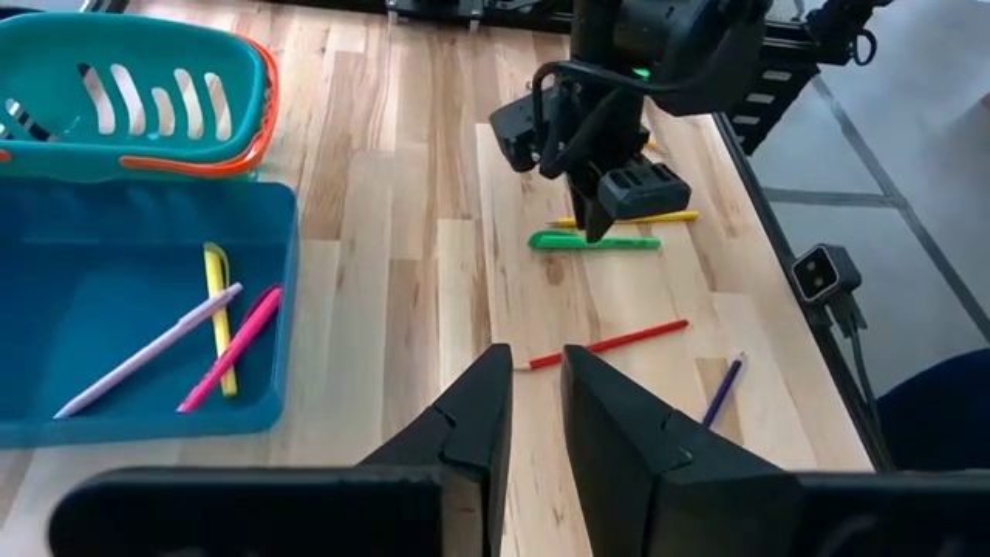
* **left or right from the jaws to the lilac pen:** left
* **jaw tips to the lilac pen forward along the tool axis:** 25 cm
